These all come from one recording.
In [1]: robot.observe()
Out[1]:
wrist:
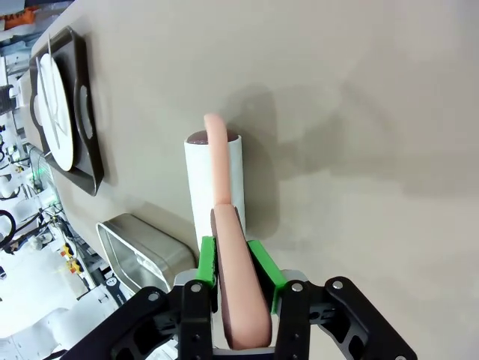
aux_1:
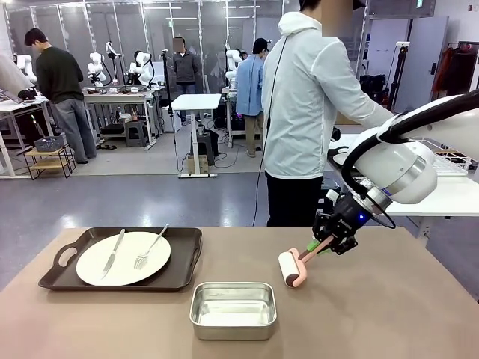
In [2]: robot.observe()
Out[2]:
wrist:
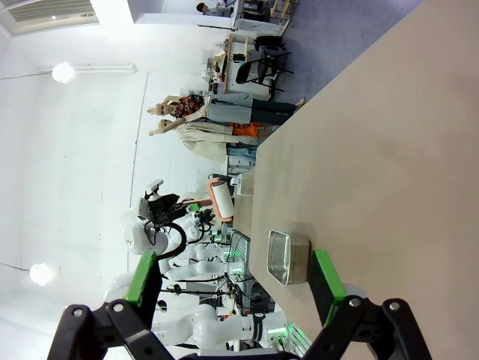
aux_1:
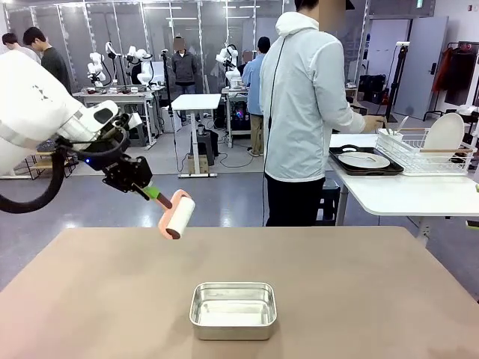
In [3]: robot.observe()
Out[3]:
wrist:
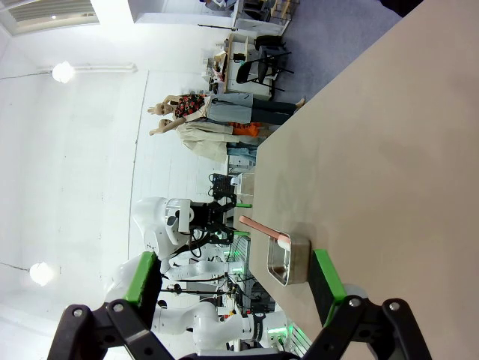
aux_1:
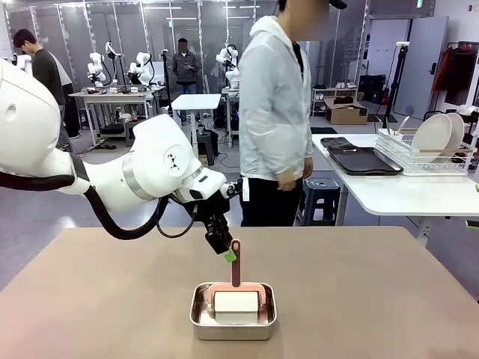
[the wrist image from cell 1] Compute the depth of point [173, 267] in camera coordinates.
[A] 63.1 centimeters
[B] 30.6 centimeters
B
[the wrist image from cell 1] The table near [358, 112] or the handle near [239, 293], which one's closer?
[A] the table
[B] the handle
B
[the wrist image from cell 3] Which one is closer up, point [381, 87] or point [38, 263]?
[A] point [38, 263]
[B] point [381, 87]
B
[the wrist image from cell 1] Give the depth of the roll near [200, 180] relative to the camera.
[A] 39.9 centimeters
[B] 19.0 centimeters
B
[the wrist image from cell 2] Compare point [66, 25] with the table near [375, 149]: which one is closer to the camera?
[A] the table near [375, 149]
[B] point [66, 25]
A
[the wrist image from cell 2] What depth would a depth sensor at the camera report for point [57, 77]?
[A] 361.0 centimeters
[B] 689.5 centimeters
A
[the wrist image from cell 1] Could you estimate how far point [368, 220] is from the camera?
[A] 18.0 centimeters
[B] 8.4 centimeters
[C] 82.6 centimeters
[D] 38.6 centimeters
A
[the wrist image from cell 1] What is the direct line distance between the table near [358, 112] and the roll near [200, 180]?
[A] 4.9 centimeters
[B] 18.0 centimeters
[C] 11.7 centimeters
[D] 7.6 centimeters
C
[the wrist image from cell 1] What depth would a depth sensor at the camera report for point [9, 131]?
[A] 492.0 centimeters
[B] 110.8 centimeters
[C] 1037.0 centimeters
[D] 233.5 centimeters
D
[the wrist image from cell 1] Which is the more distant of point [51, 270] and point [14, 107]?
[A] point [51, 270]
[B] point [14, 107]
A
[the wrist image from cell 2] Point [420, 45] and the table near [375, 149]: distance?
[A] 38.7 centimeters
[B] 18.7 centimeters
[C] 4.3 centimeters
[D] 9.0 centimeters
B
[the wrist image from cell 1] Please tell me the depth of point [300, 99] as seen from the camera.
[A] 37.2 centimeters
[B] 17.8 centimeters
B
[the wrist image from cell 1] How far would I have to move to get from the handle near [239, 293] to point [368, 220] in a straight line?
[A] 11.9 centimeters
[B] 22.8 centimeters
A
